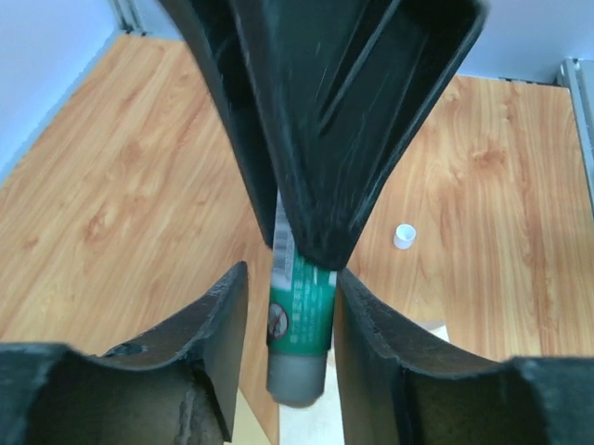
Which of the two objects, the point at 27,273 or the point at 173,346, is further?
the point at 27,273

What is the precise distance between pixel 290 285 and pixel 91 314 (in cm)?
36.7

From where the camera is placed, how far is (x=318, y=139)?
9.8cm

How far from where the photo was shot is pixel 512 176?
0.486m

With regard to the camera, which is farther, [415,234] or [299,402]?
[415,234]

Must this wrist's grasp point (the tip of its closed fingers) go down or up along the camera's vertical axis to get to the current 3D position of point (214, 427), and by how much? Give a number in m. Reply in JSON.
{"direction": "down", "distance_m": 0.023}

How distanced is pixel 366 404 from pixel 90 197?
1.591ft

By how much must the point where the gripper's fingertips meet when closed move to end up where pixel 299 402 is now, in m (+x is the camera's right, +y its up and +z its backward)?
(0.003, -0.032, 0.038)

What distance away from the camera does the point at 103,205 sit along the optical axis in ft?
1.565

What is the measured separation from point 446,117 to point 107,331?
1.602 feet

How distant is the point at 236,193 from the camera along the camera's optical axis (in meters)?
0.482

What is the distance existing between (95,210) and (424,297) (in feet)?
1.264

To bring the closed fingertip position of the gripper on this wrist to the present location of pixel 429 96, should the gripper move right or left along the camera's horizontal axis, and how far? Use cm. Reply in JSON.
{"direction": "right", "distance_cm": 3.8}

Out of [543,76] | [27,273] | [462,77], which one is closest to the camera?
[27,273]

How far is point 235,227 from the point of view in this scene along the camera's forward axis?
456 mm

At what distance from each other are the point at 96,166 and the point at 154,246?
6.08 inches

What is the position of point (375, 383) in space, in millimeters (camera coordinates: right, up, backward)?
(15, -30, -75)

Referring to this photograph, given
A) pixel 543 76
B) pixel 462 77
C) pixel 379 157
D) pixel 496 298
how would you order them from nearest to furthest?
pixel 379 157, pixel 496 298, pixel 462 77, pixel 543 76

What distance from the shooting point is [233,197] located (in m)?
0.479

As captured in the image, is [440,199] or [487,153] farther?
[487,153]

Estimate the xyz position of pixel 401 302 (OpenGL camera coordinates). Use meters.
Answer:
(0.105, -0.081, -0.403)

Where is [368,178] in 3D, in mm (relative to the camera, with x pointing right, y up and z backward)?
(19, 12, -105)

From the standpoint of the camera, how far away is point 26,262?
0.436 m

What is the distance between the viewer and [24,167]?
1.685 ft

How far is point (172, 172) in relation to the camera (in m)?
0.503

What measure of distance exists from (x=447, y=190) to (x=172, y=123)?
1.219 feet

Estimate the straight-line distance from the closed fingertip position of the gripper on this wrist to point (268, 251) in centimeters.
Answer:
29.0
